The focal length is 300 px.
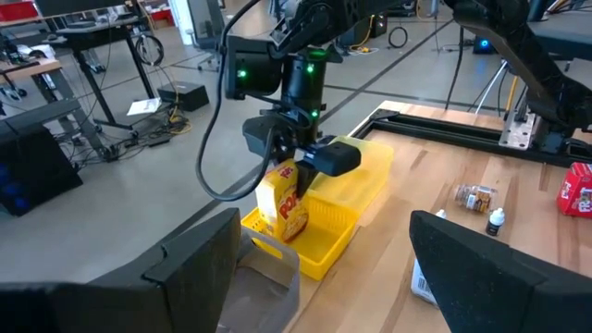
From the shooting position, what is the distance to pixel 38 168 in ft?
6.831

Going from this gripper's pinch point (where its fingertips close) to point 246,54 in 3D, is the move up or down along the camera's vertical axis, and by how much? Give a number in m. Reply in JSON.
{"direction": "up", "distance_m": 0.155}

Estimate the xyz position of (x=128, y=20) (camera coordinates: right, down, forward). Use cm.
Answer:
(-147.8, -128.6, 257.0)

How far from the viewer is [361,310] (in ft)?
1.268

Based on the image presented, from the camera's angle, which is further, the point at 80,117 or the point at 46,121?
the point at 80,117

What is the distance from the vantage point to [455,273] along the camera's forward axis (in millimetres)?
80

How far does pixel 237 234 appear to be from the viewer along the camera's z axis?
0.102 meters

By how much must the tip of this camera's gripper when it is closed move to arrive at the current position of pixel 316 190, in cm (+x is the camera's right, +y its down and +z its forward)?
(2.6, 2.2, 48.3)

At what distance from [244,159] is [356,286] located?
2.014m

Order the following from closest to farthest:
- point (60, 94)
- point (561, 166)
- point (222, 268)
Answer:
1. point (222, 268)
2. point (561, 166)
3. point (60, 94)

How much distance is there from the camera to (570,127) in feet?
1.781

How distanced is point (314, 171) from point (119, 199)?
2137mm

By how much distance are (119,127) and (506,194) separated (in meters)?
3.108

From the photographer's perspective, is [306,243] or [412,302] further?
[306,243]

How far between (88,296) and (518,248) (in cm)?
53.5

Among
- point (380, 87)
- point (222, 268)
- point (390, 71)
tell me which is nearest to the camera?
point (222, 268)

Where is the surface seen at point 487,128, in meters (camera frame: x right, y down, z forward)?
(0.437, -0.095, 0.686)

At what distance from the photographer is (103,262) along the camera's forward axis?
165.7 cm

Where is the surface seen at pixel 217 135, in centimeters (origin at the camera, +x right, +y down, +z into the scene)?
(-73.9, -30.8, 274.1)

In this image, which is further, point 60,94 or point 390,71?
point 390,71

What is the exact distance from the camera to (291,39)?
1.131 ft

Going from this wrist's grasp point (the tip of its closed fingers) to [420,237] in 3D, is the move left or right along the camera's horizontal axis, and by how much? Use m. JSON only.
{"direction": "right", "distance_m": 0.030}

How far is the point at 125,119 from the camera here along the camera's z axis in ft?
10.077

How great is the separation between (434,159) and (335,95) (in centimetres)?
262.0

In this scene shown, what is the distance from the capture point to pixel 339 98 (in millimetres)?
3067

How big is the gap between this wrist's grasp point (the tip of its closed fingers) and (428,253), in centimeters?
3.5

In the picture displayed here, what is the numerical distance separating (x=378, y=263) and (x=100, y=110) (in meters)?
3.735
